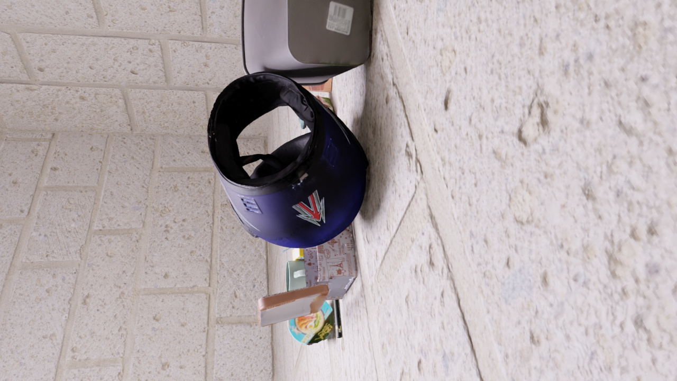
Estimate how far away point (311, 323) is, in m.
1.119
